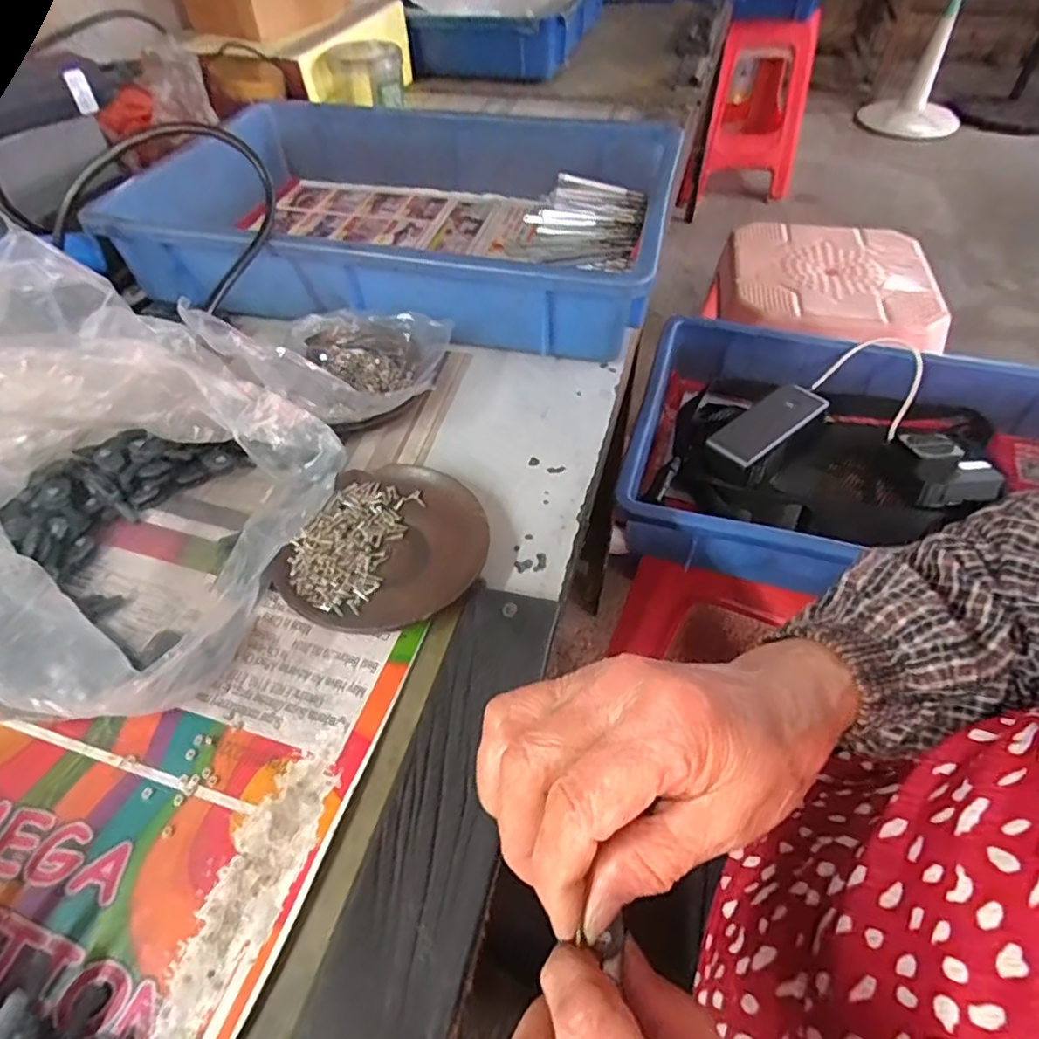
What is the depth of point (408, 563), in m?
0.334
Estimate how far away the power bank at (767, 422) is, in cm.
57.7
